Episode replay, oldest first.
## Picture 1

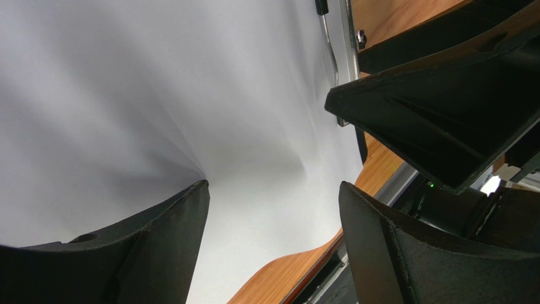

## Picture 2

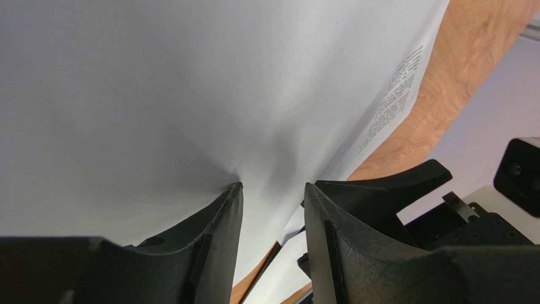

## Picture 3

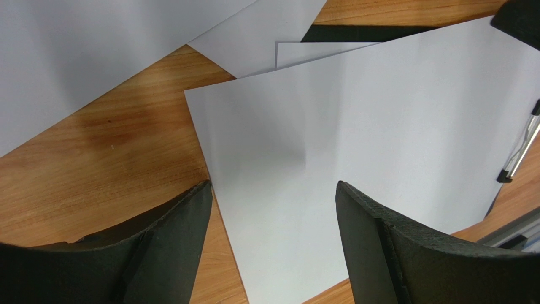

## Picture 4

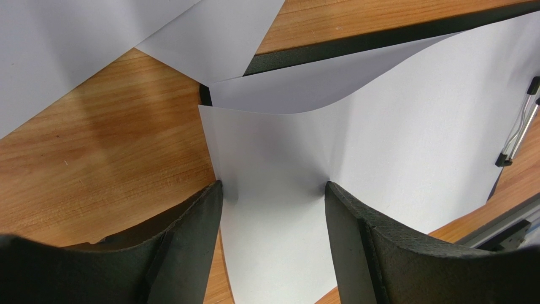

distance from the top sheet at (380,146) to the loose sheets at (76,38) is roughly 17.9 cm
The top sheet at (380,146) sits 19.4 cm from the camera.
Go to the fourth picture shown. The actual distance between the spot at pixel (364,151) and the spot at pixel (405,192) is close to 8.1 cm.
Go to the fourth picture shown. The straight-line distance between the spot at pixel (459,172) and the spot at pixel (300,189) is 18.7 cm.
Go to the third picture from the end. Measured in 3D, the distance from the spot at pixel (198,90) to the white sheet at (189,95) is 0.4 cm.
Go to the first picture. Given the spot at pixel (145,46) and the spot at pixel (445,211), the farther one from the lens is the spot at pixel (445,211).
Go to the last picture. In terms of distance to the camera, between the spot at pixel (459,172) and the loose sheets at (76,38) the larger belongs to the spot at pixel (459,172).
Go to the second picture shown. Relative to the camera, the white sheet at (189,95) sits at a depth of 9.5 cm.
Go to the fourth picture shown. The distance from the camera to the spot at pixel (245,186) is 15.9 cm.
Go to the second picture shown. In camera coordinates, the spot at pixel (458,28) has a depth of 26.1 cm.
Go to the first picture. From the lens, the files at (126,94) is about 11.3 cm away.
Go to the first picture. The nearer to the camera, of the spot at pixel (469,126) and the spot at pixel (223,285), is the spot at pixel (469,126).
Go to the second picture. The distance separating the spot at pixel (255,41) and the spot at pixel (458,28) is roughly 25.7 cm.
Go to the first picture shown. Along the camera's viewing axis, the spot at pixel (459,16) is 14.7 cm out.
